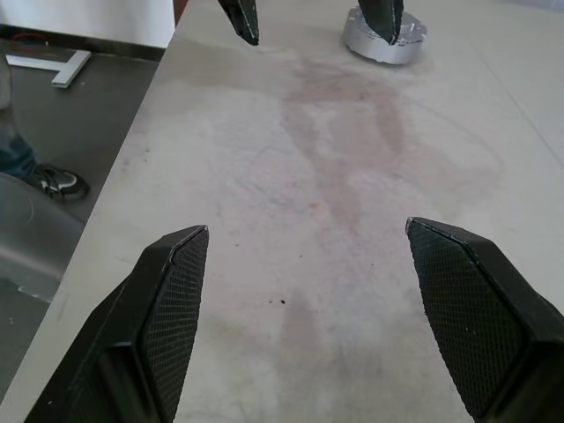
Prompt: Which sits in front relative to the camera, the point at x=57, y=304 or the point at x=168, y=350?
Response: the point at x=168, y=350

Prompt: Distance from camera to the point at x=468, y=199: does it exceed 60 cm?
Response: no

Prompt: For this image, is the camera closer to the point at x=356, y=258 or not, when compared with the point at x=293, y=48?
Response: yes

Prompt: Need to know the nearer one: the point at x=453, y=346 or the point at x=372, y=379.
Response: the point at x=453, y=346

Prompt: What is the true 3D distance from the point at x=168, y=350 to the point at x=453, y=346?
Response: 6.3 cm

Prompt: Distance from the point at x=57, y=304 to the point at x=293, y=48?
Response: 35.2 cm

